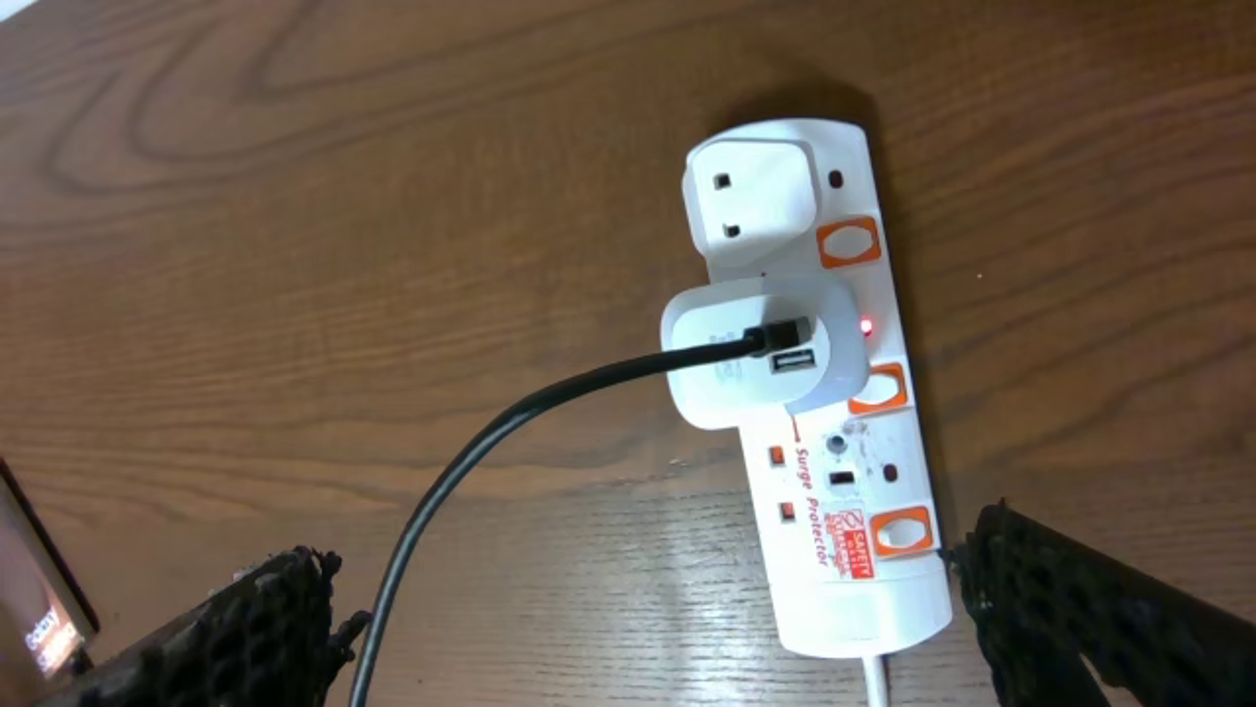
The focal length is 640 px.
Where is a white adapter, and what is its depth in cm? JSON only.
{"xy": [782, 207], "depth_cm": 23.3}
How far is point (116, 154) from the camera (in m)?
0.40
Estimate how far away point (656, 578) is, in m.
0.30
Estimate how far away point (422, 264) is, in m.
0.33
